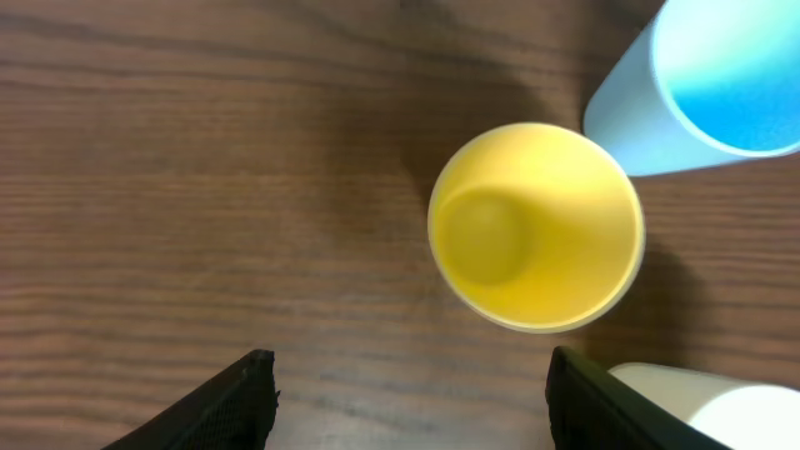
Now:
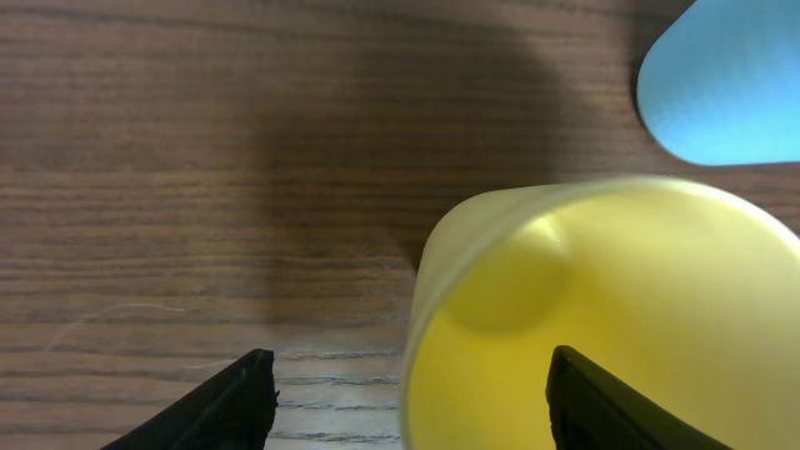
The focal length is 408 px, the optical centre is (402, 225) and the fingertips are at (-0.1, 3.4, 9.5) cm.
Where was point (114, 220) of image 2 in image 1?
[235, 206]
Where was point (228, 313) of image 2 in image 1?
[308, 268]
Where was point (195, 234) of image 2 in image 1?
[286, 216]
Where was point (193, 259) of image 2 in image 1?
[284, 233]
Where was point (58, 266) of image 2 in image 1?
[199, 236]
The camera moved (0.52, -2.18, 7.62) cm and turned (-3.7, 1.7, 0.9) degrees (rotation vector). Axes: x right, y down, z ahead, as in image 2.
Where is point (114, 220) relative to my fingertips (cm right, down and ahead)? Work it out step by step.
Match in image 1: (235, 206)
Lens distortion: small
With the camera's turn undone = (235, 206) rotated by (3.7, -1.7, -0.9) degrees = (219, 182)
Shift in x = 219 - 114 = 105 px
Pixels from centre = 219 - 402 = -183 px
Depth = (focal length * move right - pixels from centre * move ahead) / shift = (408 * 0.52 - (-183) * 7.62) / 105 = (212.16 - (-1394.46)) / 105 = 1606.62 / 105 = 15.3 cm
Right of the camera ~ -11.0 cm
Down from the camera ~ -0.2 cm
From the fingertips = (right, down, depth) - fingertips = (-11.0, -0.2, 15.3) - (-0.1, 3.4, 9.5) = (-10.9, -3.6, 5.8) cm
Would closing now pinch that exact spot? no
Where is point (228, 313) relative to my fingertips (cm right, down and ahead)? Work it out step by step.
Match in image 1: (308, 268)
Lens distortion: small
With the camera's turn undone = (308, 268) rotated by (3.7, -1.7, -0.9) degrees = (296, 243)
Shift in y = 243 - 313 = -70 px
Pixels from centre = 243 - 225 = 18 px
Depth = (focal length * move down - pixels from centre * move ahead) / shift = (408 * (-2.18) - 18 * 7.62) / (-70) = (-889.44 - 137.16) / (-70) = -1026.6 / (-70) = 14.7 cm
Right of the camera = (x - centre x) * depth / focal length = (228 - 402) * 14.7 / 408 = -6.3 cm
Down from the camera = (y - centre y) * depth / focal length = (313 - 225) * 14.7 / 408 = 3.2 cm
From the fingertips = (right, down, depth) - fingertips = (-6.3, 3.2, 14.7) - (-0.1, 3.4, 9.5) = (-6.2, -0.2, 5.2) cm
Would closing now pinch that exact spot? no
